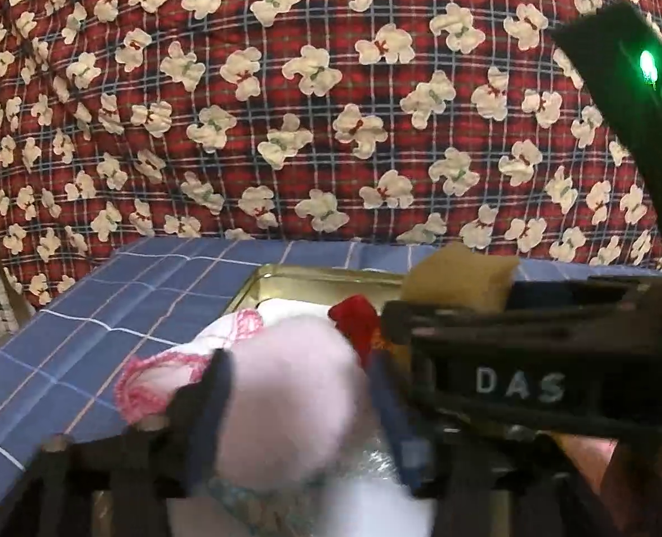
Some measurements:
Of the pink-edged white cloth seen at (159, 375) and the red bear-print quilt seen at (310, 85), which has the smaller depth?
pink-edged white cloth
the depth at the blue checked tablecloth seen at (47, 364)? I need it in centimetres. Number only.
23.6
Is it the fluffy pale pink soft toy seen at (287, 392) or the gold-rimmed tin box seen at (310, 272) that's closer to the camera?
fluffy pale pink soft toy
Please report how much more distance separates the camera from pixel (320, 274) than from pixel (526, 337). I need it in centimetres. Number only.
27.2
